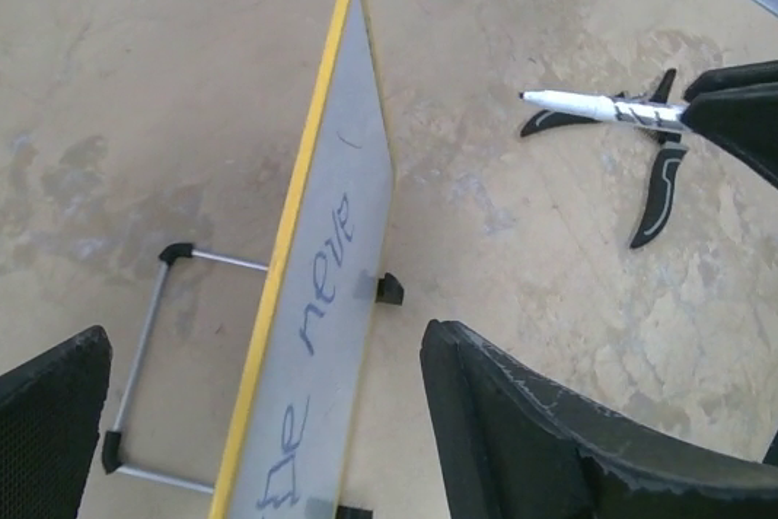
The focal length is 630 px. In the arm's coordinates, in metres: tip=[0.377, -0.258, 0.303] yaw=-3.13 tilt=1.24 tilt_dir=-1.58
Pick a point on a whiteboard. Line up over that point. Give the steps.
Whiteboard: pixel (280, 473)
Where the gripper would land: (273, 384)
Error right in the picture ≈ 0.004 m
Error up in the picture ≈ -0.028 m
Picture right, in the arm's axes = (cos(yaw), sin(yaw)) = (cos(-3.13), sin(-3.13)) = (-1.000, -0.012)
Picture up, in the arm's axes = (-sin(yaw), cos(yaw)) = (0.012, -1.000)
Move = error right · picture right + error up · picture up = 0.004 · (-1.000, -0.012) + (-0.028) · (0.012, -1.000) = (-0.004, 0.028) m
Target = tip + move = (0.377, -0.258) + (-0.004, 0.028) = (0.373, -0.230) m
Length of the move = √((-0.004)² + 0.028²) = 0.028 m
Lined up before the move (within 0.02 m)? 0.028 ≥ 0.02, so no
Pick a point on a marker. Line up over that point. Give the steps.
Marker: pixel (653, 115)
Where the gripper would land: (273, 384)
Error right in the picture ≈ 0.144 m
Error up in the picture ≈ 0.098 m
Picture right, in the arm's axes = (cos(yaw), sin(yaw)) = (cos(-3.13), sin(-3.13)) = (-1.000, -0.012)
Picture up, in the arm's axes = (-sin(yaw), cos(yaw)) = (0.012, -1.000)
Move = error right · picture right + error up · picture up = 0.144 · (-1.000, -0.012) + 0.098 · (0.012, -1.000) = (-0.143, -0.100) m
Target = tip + move = (0.377, -0.258) + (-0.143, -0.100) = (0.234, -0.358) m
Length of the move = √((-0.143)² + (-0.100)²) = 0.174 m
Lined up before the move (within 0.02 m)? 0.174 ≥ 0.02, so no
